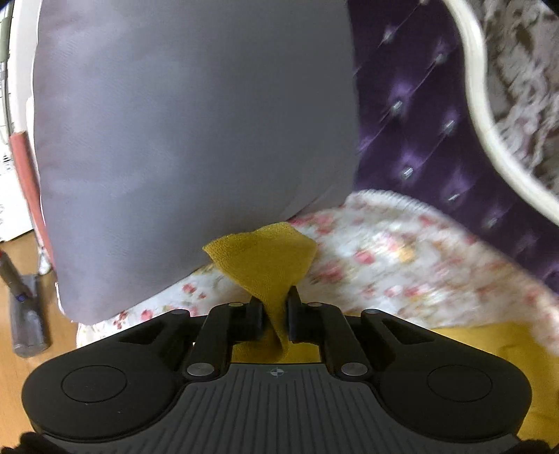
i need the depth for pixel (x=75, y=179)
In cm, please. Answer: 12.6 centimetres.
how far away is pixel (x=157, y=124) from pixel (x=162, y=106)
In cm, please. Answer: 1.2 centimetres.
what depth is pixel (x=162, y=106) at
In cm, please. Answer: 13.8 centimetres.
How far is pixel (x=75, y=179) away from pixel (x=335, y=357) (cm)? Answer: 17.0 centimetres.
Which one is more distant from the lens: pixel (x=377, y=162) or pixel (x=335, y=357)? Answer: Pixel (x=377, y=162).
Give me the difference in range between pixel (x=393, y=141) and pixel (x=460, y=268), the first being farther. In cm, please. Answer: 9.0 centimetres.
what is distance of pixel (x=157, y=124) to the camera
In cm, please. Answer: 14.0 centimetres.
